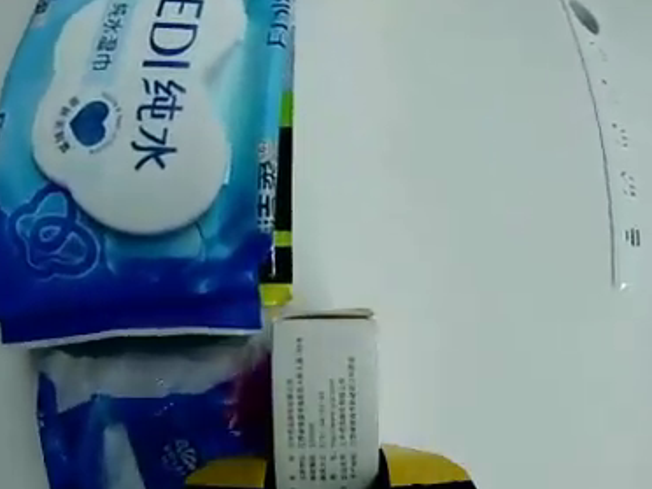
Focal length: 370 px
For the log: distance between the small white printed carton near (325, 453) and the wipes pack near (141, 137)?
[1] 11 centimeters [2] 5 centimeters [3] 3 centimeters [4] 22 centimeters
[1] 11 centimeters

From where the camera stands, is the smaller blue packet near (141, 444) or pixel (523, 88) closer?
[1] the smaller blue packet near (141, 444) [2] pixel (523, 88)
[1] the smaller blue packet near (141, 444)

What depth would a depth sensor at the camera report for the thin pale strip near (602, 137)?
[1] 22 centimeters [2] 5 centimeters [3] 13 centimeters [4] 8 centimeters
[1] 22 centimeters

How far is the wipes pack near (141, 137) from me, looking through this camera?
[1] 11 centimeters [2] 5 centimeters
[1] 11 centimeters

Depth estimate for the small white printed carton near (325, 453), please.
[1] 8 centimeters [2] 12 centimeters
[1] 8 centimeters

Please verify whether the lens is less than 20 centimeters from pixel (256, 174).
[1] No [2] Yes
[2] Yes

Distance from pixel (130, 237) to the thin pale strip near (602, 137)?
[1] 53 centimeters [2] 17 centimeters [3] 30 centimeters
[3] 30 centimeters

